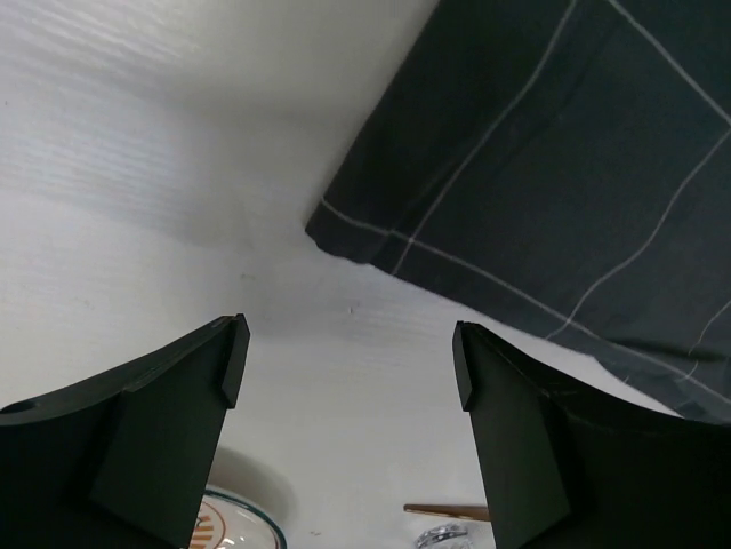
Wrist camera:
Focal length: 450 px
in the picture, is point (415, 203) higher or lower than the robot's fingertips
Higher

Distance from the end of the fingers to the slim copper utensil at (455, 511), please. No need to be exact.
About 26 cm

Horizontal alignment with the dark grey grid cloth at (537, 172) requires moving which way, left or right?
Right

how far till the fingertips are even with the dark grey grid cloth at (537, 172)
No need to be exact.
About 5 cm

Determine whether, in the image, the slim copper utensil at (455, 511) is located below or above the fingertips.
Below

